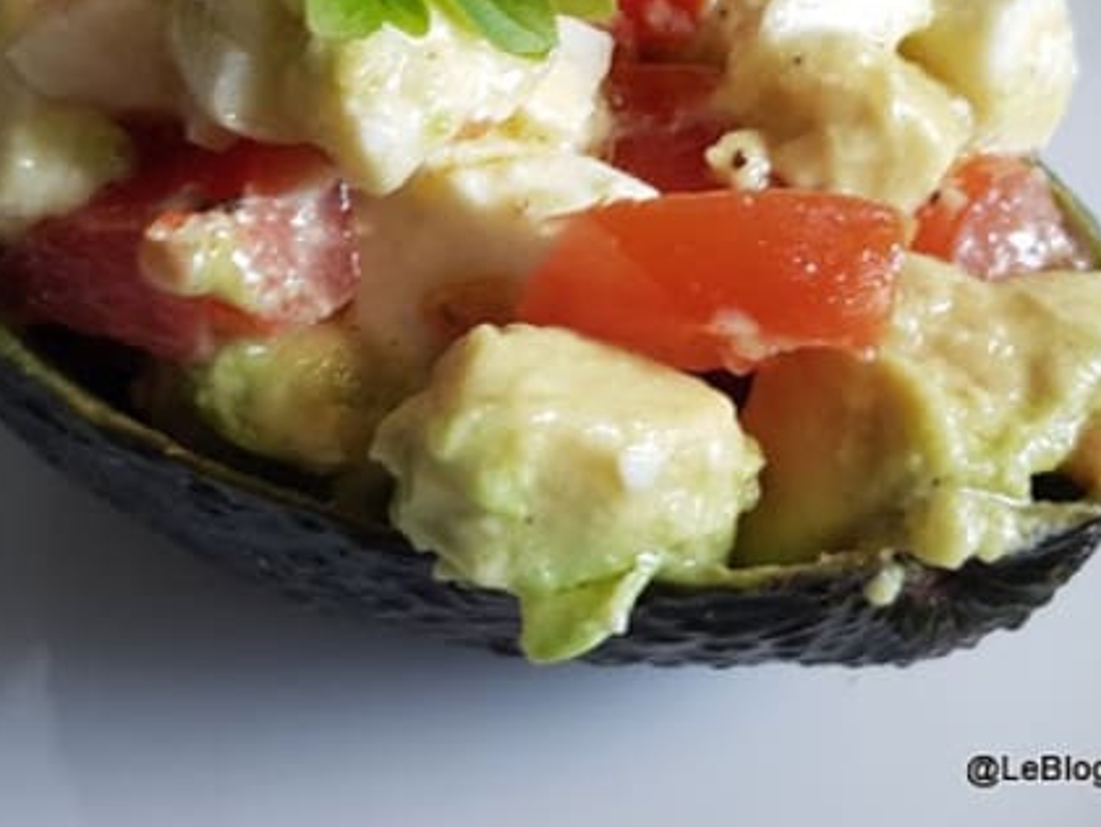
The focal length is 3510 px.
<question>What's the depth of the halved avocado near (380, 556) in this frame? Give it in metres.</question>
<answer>0.259 m</answer>
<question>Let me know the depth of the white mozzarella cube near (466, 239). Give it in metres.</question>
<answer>0.261 m</answer>
